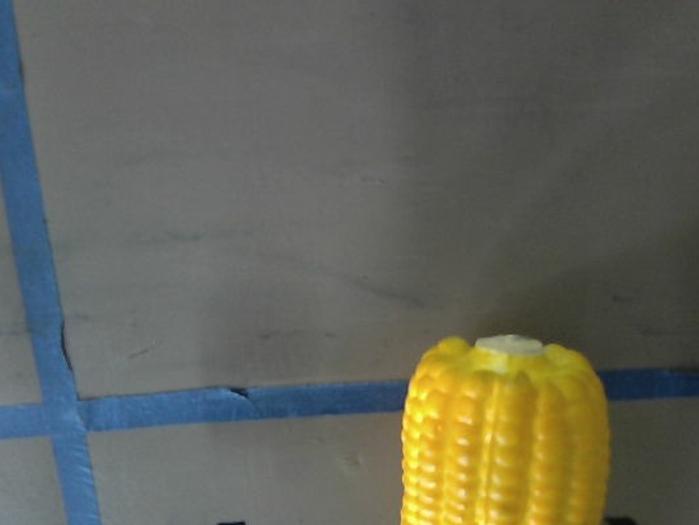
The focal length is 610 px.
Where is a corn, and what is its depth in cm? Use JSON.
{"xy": [507, 412], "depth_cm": 13.4}
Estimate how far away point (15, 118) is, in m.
0.16
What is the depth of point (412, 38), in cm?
15.5
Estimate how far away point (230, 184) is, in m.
0.16
